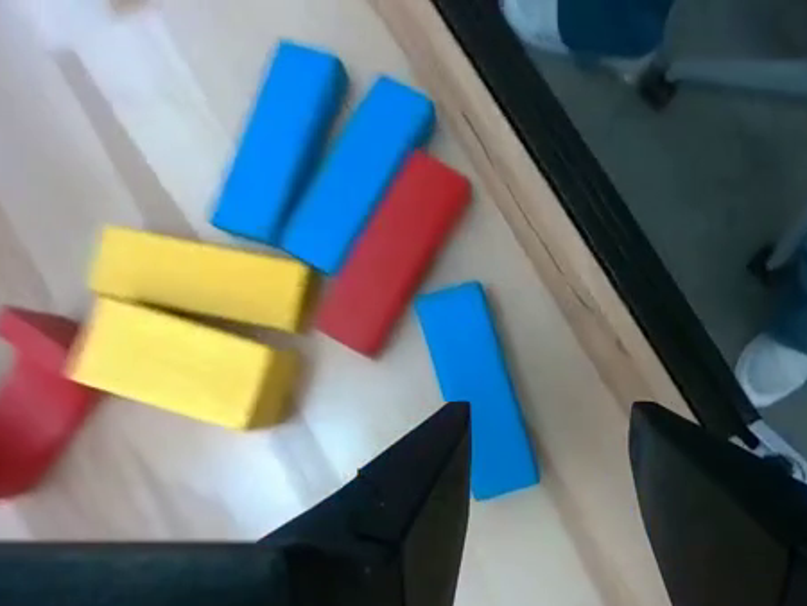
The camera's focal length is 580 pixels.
1. If someone meant to list the yellow block at column 153, row 357 and the red block at column 375, row 284 from right to left but mistakenly went left to right, which would they name first, the red block at column 375, row 284 or the yellow block at column 153, row 357?
the yellow block
2. If something is placed just right of the yellow block at column 153, row 357 in the picture, is it on the side of the yellow block at column 153, row 357 that faces the blue block at column 452, row 311?
yes
3. Is the statement 'the red block at column 375, row 284 is to the right of the gripper, as the camera sees it' true or false?
false
